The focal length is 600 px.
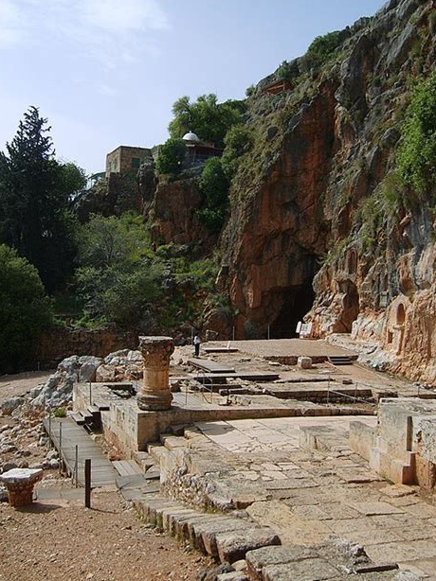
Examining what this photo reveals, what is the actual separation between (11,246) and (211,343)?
1762cm

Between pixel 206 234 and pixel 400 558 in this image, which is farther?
pixel 206 234

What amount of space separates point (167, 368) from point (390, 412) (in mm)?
5014

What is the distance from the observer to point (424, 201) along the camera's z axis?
2096 cm

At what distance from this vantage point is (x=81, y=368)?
71.6ft

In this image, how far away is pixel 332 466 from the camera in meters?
8.25

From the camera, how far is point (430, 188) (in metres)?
20.5

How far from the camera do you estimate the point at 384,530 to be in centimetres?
583

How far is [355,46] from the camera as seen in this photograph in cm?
3151

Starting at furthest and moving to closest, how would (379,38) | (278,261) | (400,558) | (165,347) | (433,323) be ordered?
(278,261) > (379,38) > (433,323) > (165,347) > (400,558)

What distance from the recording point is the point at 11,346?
31.1 meters

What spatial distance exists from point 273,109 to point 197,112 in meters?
9.25

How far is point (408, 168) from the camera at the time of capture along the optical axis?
69.9 feet

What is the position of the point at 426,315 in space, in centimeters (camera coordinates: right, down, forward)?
(688, 83, 1973)

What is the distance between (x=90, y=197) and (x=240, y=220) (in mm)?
16749

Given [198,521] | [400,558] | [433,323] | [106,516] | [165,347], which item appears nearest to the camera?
[400,558]

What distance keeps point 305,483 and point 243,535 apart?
7.10 feet

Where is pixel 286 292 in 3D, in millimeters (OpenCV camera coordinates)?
(4369, 149, 38119)

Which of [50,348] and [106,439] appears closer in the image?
[106,439]

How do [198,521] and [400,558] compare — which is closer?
[400,558]

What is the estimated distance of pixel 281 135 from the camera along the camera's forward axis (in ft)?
118

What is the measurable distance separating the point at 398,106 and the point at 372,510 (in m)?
24.3

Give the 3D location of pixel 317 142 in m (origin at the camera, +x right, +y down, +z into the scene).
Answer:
(5.80, -8.69, 35.07)
